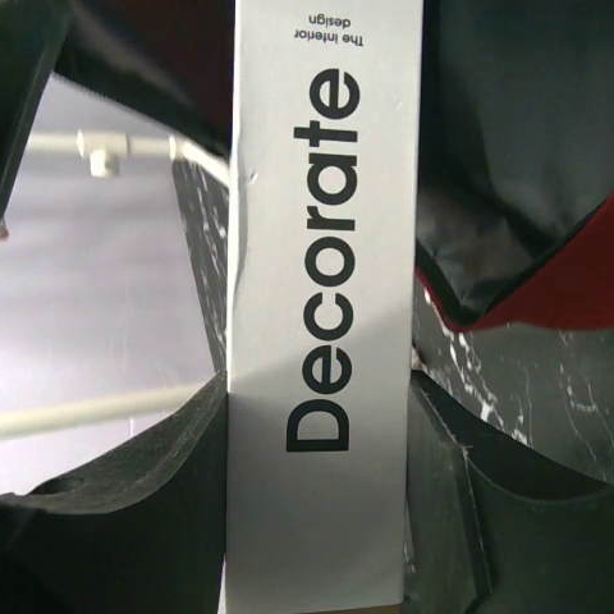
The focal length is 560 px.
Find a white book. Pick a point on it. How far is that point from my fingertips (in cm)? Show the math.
Where the fingertips would meet: at (324, 383), depth ≈ 14.9 cm
White book: at (326, 192), depth ≈ 12.3 cm
Ahead = object depth - fingertip depth = 12.3 - 14.9 = -2.6 cm
Right of the fingertips ≈ 0.1 cm
Down from the fingertips ≈ -4.6 cm
Distance = √(ahead² + right² + down²) = √((-2.6)² + 0.1² + (-4.6)²) = 5.3 cm
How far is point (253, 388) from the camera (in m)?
0.122
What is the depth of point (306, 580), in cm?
12.6
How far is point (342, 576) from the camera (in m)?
0.127
